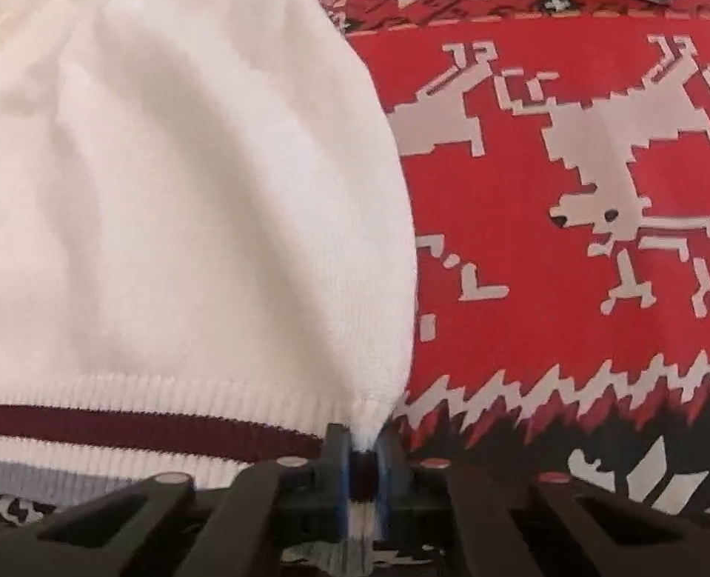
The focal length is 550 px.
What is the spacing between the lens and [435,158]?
23.3 centimetres

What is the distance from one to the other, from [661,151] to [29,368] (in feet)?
0.94

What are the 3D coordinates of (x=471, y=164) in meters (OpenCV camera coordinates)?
(0.050, -0.053, 0.227)

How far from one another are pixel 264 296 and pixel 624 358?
12.7 cm

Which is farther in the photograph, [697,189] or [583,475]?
[697,189]

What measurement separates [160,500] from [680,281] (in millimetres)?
189

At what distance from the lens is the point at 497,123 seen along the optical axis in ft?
0.78

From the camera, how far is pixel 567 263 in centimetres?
19.7

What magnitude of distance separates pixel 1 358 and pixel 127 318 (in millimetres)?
71

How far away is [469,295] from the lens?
19.9 cm

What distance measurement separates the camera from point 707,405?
0.521ft

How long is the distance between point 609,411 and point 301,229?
0.12 meters

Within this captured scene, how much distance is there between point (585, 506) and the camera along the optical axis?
7.7 centimetres

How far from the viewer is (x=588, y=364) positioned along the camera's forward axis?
0.581 ft

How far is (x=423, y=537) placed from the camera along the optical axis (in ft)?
0.28

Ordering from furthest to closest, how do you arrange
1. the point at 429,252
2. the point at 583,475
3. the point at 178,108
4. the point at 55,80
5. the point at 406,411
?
the point at 55,80, the point at 178,108, the point at 429,252, the point at 406,411, the point at 583,475

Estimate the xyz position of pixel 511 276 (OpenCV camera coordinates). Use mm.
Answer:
(58, -5, 199)

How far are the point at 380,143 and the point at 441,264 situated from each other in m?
0.05

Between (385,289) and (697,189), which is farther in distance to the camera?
(697,189)

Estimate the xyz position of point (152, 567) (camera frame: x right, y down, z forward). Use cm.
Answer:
(-2.9, 3.9, 6.6)

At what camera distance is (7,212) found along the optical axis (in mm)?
264

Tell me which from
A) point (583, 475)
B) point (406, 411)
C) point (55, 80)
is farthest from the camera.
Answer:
point (55, 80)

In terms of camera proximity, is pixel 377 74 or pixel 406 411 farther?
pixel 377 74
